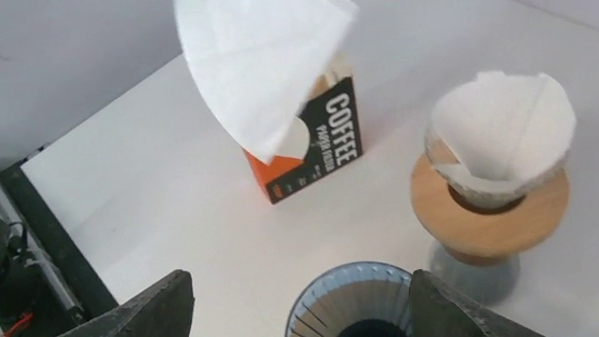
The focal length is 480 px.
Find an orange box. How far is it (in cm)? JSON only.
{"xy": [320, 149], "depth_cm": 55.9}
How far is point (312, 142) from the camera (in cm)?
54.4
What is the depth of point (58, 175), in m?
0.701
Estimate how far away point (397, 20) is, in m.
0.740
